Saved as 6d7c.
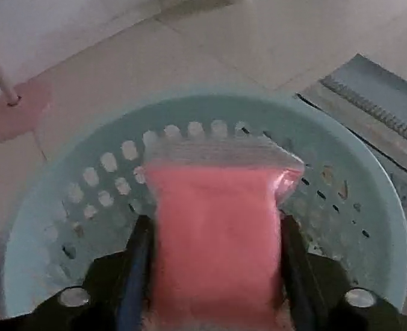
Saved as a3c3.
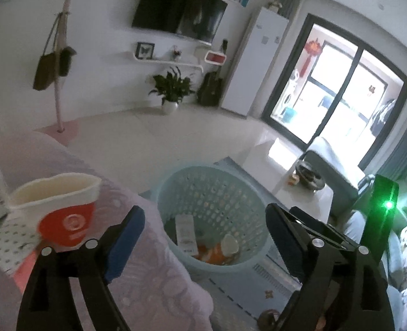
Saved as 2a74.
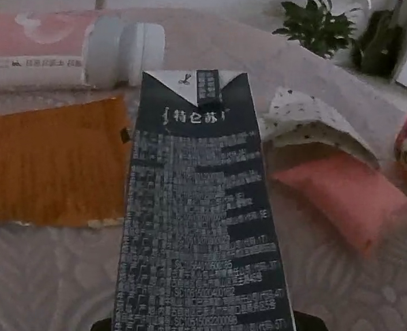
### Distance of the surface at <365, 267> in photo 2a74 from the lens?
About 15.1 cm.

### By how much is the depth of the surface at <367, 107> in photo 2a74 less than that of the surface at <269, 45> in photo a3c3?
160.7 cm.

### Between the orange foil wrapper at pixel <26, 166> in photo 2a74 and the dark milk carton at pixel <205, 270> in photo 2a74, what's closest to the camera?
The dark milk carton.

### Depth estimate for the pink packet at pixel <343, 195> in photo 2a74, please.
About 15.4 cm.

